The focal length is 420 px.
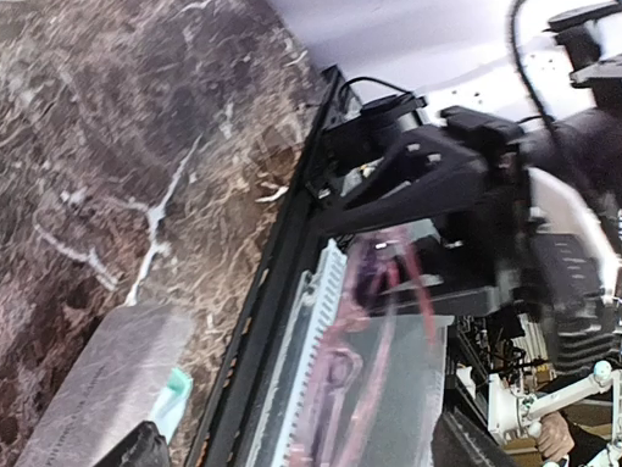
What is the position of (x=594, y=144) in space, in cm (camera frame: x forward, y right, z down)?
(18.9, 15.5, -4.7)

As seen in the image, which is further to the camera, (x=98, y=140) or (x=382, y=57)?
(x=382, y=57)

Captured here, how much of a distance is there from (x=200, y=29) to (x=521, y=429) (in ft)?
3.420

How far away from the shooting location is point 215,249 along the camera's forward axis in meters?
0.352

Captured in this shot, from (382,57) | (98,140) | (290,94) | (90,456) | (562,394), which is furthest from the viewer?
(562,394)

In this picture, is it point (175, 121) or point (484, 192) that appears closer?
point (484, 192)

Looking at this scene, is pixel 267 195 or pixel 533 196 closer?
pixel 533 196

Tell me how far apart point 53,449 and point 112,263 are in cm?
13.9

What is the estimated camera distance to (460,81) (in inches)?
18.41

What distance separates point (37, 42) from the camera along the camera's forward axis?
0.241 meters

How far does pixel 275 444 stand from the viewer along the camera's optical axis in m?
0.342

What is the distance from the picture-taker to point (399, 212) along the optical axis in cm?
18.2

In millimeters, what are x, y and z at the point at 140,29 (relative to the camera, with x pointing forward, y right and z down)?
(334, -156, -188)

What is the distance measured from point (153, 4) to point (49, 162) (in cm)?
21.5

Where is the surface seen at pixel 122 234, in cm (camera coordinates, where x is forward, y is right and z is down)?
(27.8, -13.4, 0.2)

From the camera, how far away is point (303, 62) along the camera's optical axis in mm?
588

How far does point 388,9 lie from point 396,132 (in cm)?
27.6

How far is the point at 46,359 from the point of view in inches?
8.19

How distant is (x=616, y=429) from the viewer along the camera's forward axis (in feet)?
2.291

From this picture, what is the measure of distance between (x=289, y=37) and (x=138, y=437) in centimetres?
60.2

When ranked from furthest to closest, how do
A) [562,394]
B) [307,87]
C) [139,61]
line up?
[562,394] → [307,87] → [139,61]

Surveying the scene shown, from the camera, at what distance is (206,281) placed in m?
0.335

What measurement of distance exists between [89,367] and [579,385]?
41.23 inches
